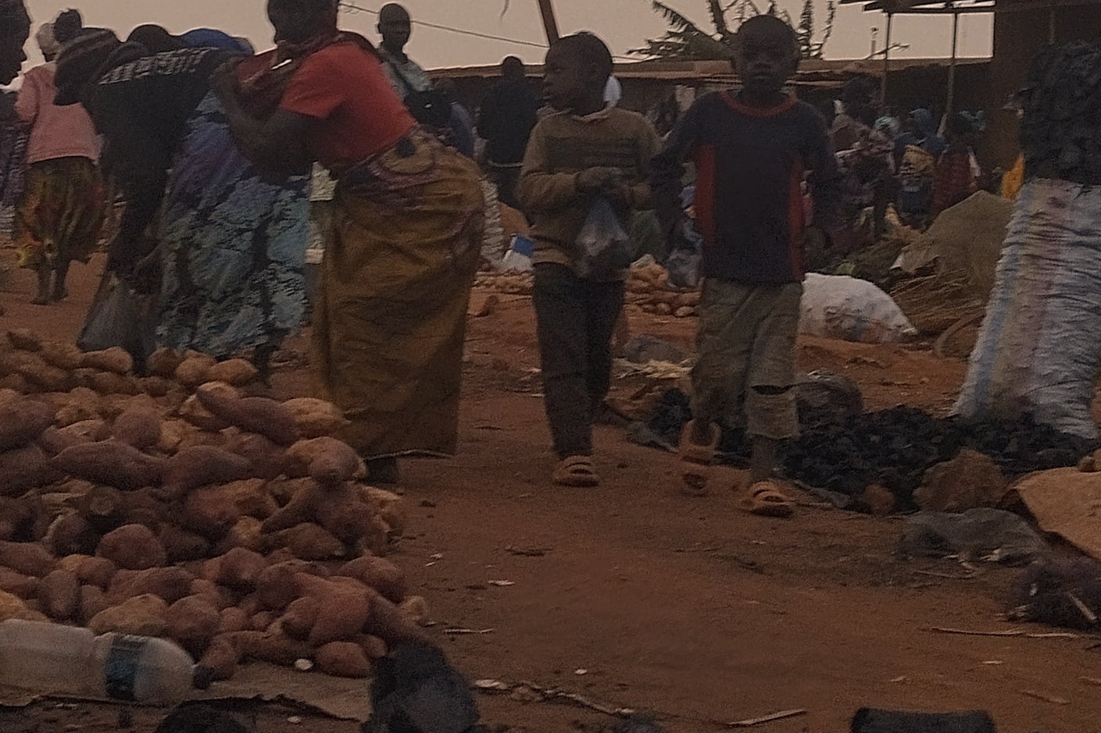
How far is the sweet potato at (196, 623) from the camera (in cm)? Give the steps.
Edge pixels: (169, 605), (214, 637)
Real span ≈ 13.0 cm
Span in the image = √((214 - 169)² + (637 - 605)²) = 55 px
Focal length ≈ 2400 px
Depth = focal length × real span / span in the image = 2400 × 13.0 / 55 = 567.3 cm
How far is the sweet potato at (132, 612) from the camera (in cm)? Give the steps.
Edge pixels: (87, 622), (165, 624)
Real span ≈ 18.4 cm
Span in the image = √((165 - 87)² + (624 - 622)²) = 78 px
Depth = focal length × real span / span in the image = 2400 × 18.4 / 78 = 566.2 cm
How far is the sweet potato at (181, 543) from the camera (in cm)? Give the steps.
Edge pixels: (160, 543), (210, 543)
Real span ≈ 13.3 cm
Span in the image = 210 - 160 = 50 px
Depth = focal length × real span / span in the image = 2400 × 13.3 / 50 = 638.4 cm
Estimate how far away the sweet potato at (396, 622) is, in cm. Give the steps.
Edge pixels: (368, 598), (428, 641)
Real span ≈ 18.0 cm
Span in the image = √((428 - 368)² + (641 - 598)²) = 74 px
Depth = focal length × real span / span in the image = 2400 × 18.0 / 74 = 583.8 cm
